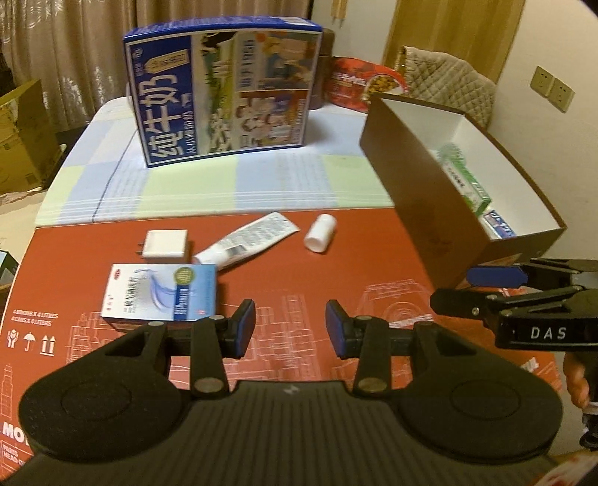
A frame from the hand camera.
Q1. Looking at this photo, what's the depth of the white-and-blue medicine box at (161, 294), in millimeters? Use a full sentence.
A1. Measured from the camera, the white-and-blue medicine box at (161, 294) is 243 millimeters away.

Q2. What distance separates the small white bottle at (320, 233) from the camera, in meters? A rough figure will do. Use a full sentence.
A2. From the viewpoint of this photo, the small white bottle at (320, 233) is 0.34 meters away.

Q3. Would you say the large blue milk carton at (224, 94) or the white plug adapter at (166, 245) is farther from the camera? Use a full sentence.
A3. Comparing the white plug adapter at (166, 245) and the large blue milk carton at (224, 94), the more distant object is the large blue milk carton.

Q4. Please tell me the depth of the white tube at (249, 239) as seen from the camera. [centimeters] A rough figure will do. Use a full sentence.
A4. The estimated depth of the white tube at (249, 239) from the camera is 33 centimeters.

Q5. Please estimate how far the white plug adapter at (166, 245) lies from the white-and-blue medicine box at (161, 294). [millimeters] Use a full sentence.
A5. Measured point to point, the white plug adapter at (166, 245) and the white-and-blue medicine box at (161, 294) are 73 millimeters apart.

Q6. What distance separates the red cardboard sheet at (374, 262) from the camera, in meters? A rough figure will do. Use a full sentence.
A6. From the lens, the red cardboard sheet at (374, 262) is about 0.35 meters away.

